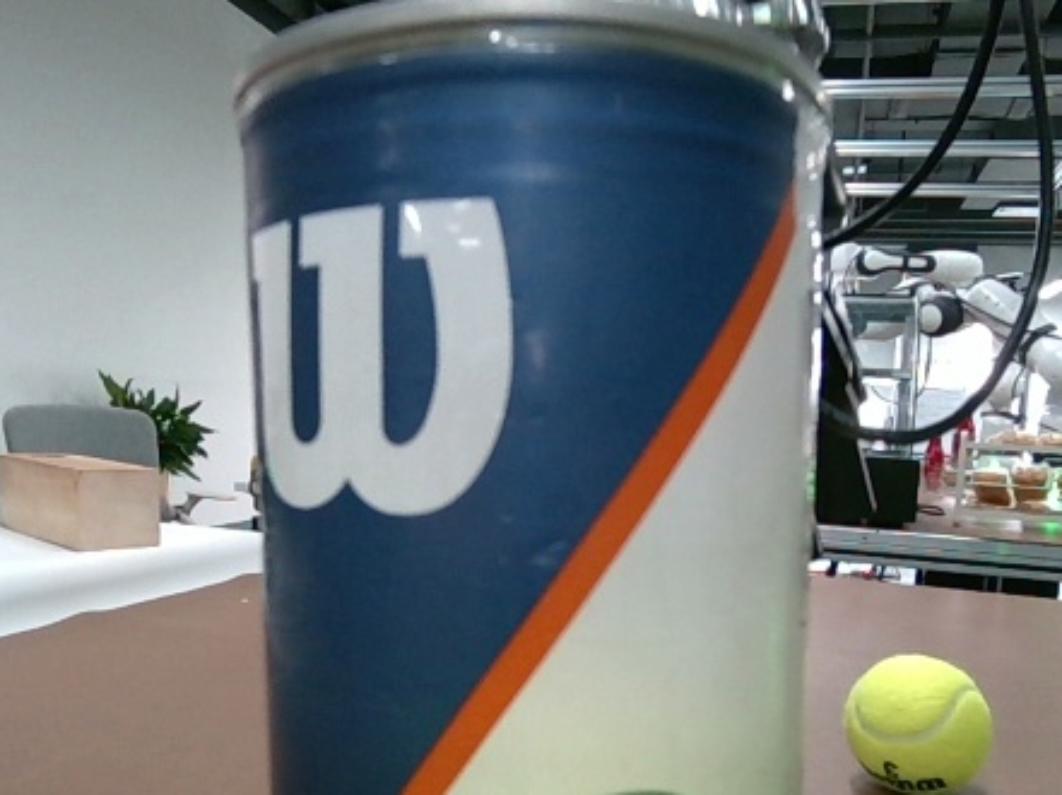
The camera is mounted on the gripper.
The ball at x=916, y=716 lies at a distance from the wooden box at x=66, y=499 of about 1.00 m.
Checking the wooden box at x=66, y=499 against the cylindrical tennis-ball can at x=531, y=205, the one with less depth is the cylindrical tennis-ball can.
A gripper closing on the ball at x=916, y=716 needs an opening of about 0.07 m.
